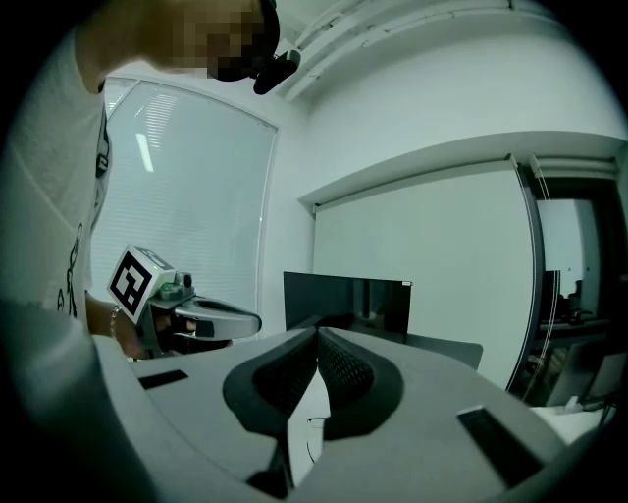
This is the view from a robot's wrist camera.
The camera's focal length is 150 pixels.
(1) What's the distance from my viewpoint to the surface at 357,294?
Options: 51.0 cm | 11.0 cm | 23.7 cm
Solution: 51.0 cm
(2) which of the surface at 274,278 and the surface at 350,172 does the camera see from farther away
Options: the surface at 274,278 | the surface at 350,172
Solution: the surface at 274,278
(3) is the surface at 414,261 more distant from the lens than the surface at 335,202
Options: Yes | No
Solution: No
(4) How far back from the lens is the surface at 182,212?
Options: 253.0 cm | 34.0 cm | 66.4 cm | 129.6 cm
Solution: 66.4 cm
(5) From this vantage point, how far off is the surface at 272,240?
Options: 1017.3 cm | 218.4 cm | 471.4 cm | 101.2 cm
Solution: 101.2 cm
